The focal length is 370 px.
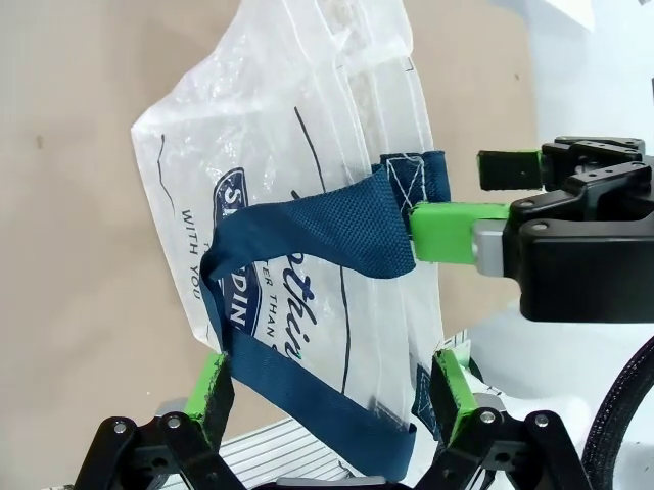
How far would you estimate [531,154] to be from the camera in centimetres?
14.7

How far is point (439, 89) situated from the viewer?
0.508 m

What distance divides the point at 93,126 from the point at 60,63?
8.0 cm

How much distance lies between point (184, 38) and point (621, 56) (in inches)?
39.45

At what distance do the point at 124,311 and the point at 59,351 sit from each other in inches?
3.59

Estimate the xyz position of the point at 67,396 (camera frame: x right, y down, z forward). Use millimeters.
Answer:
(-303, 151, 324)

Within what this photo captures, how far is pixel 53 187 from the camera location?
281mm

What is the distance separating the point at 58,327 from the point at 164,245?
0.149m

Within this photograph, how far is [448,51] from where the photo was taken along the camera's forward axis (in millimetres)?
502

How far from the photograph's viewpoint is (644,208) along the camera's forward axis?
0.090 metres

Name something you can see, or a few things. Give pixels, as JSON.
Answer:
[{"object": "shopping bag", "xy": [306, 123]}]

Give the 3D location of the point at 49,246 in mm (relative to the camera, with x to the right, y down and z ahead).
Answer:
(-283, -18, 291)

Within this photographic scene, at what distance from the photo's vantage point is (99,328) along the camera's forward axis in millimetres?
335

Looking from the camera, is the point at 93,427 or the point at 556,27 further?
the point at 556,27

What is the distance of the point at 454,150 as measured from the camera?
550 mm

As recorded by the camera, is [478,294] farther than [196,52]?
Yes

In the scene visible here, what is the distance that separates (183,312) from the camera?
384mm
